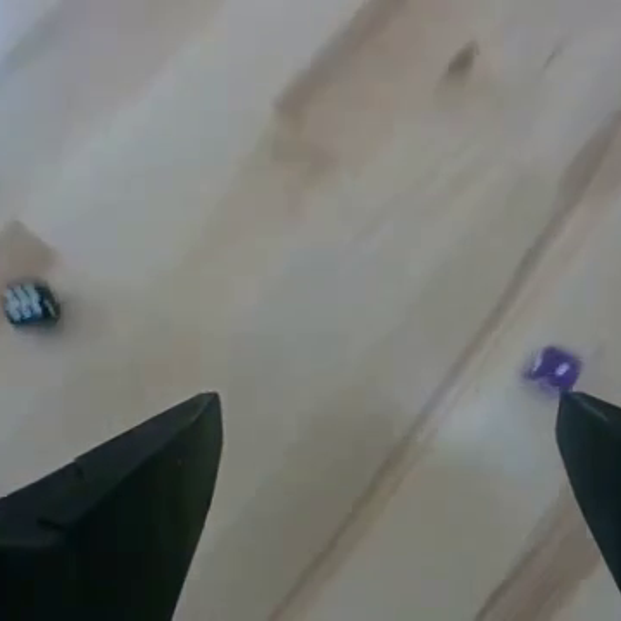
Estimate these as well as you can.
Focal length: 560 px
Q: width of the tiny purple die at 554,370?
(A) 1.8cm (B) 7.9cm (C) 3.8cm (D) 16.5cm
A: (A)
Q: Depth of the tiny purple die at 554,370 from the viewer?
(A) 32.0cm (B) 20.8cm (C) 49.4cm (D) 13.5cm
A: (B)
